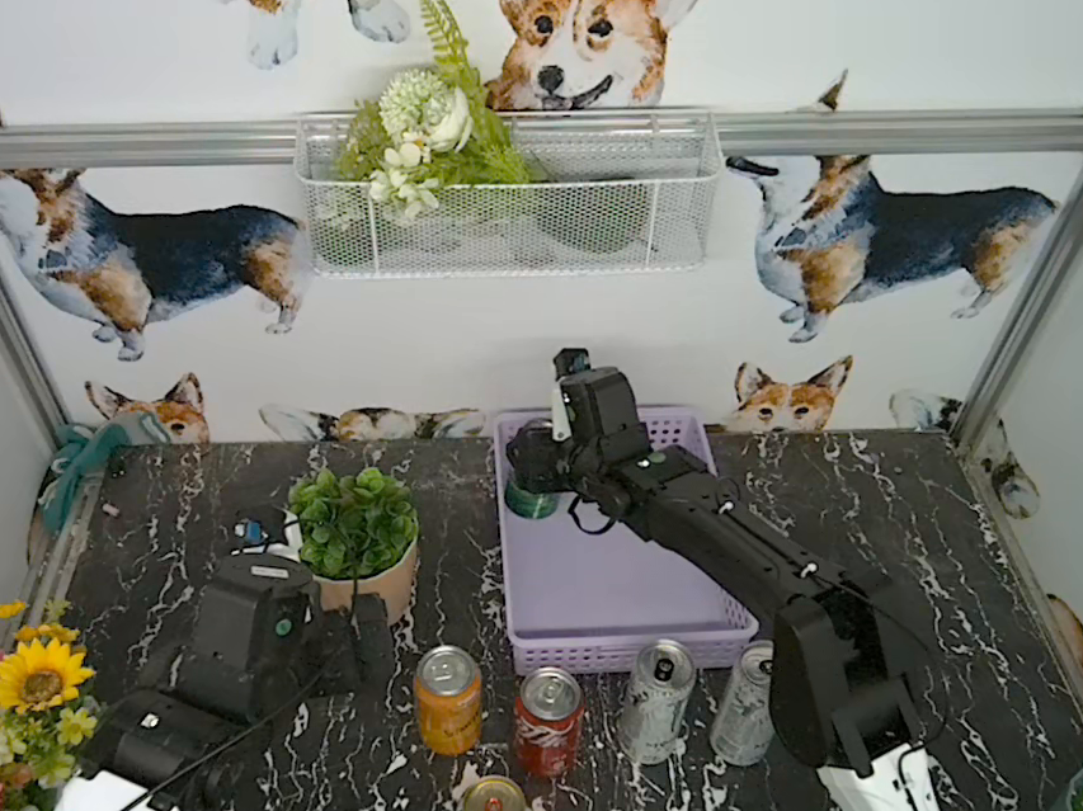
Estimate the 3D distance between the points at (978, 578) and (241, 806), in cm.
85.9
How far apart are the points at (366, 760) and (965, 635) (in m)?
0.669
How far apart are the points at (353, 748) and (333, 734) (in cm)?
2.8
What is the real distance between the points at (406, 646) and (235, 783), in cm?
49.7
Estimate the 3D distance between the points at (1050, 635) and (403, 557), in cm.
76.4
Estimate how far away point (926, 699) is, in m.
1.000
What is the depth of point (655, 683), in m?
0.851
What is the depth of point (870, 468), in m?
1.220
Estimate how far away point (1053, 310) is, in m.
1.096
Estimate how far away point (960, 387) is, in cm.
124.3
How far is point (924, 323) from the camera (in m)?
1.153
